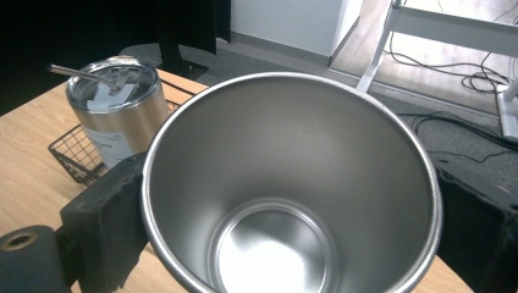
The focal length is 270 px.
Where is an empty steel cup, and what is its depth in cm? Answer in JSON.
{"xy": [287, 183], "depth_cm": 12.1}
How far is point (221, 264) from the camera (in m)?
0.105
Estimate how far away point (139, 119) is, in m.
0.262
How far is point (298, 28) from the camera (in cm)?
175.0
